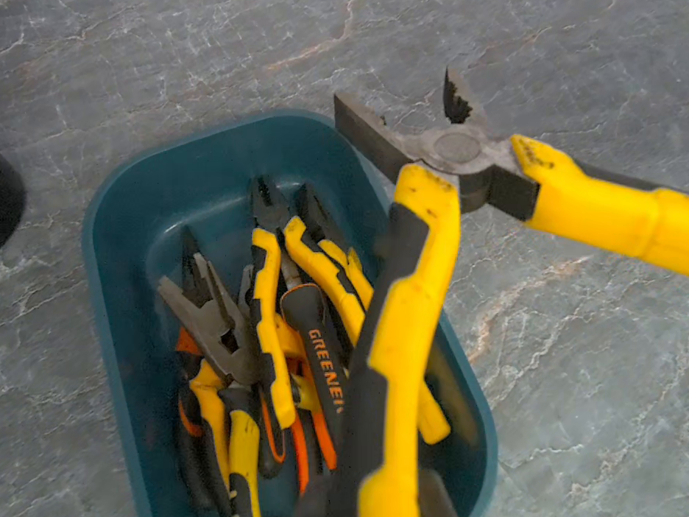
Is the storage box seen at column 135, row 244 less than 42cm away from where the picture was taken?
Yes
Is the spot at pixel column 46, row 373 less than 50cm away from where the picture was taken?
Yes
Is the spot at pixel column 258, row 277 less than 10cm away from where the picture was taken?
No
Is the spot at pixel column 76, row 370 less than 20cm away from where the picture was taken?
No
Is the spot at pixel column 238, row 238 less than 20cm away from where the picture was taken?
No
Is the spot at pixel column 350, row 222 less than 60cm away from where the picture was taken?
Yes
